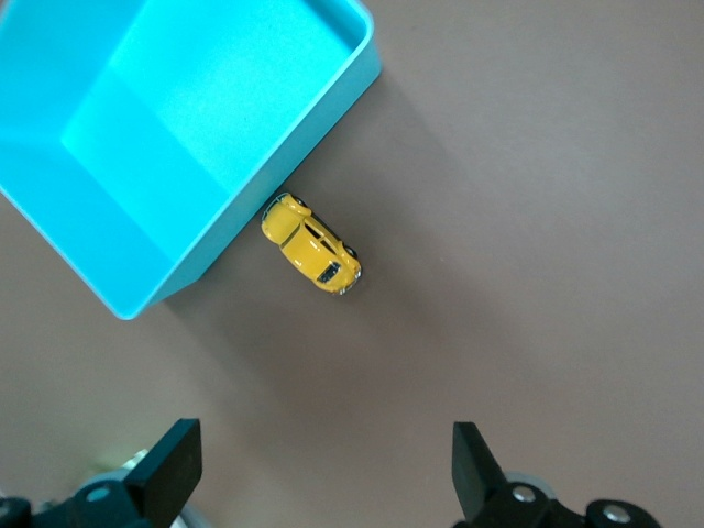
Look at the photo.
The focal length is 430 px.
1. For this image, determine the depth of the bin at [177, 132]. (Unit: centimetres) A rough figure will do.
44
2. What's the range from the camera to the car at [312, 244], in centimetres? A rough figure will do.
39
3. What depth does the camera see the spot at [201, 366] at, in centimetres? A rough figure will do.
50
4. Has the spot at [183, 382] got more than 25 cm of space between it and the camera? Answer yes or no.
yes
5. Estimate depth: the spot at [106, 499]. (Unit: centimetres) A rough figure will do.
10
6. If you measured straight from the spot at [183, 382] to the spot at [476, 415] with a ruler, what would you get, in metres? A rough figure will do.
0.34
